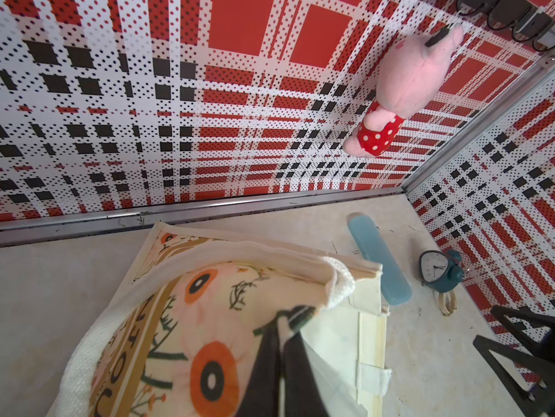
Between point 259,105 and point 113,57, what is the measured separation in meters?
0.200

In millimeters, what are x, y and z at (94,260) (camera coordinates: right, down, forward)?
(-308, 82, 397)

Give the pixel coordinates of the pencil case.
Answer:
(377, 258)

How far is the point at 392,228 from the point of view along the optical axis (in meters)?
0.680

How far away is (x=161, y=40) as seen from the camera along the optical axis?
10.51 inches

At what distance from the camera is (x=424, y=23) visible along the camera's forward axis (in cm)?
35.4

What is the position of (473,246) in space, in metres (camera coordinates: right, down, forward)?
(0.582, 0.106, 0.690)

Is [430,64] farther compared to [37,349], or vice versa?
[37,349]

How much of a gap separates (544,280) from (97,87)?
3.156 ft

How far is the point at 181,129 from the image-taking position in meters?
0.379

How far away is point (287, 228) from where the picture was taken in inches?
21.98

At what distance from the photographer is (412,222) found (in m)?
0.723

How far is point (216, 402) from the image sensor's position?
0.335ft

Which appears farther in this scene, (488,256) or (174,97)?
(488,256)

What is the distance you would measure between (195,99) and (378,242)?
1.703 ft

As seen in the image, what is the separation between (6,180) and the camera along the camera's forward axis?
350 millimetres

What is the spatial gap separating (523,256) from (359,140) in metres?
0.568

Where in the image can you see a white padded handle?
(338, 285)
